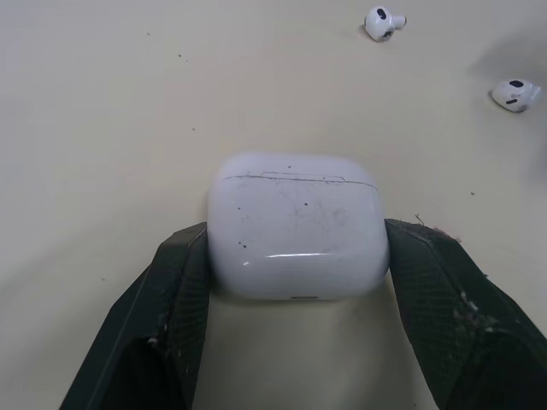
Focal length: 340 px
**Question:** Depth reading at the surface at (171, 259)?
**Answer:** 7.3 centimeters

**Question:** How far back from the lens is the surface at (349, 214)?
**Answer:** 9.1 centimeters

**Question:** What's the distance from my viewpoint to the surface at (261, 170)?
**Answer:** 9.5 centimeters

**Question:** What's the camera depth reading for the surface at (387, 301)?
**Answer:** 10.2 centimeters

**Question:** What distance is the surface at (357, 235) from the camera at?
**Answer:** 8.8 centimeters

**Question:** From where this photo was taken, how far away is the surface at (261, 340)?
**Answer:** 9.1 centimeters

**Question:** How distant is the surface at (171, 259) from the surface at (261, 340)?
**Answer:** 3.6 centimeters

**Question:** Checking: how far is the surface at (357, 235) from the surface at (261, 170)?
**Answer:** 3.1 centimeters

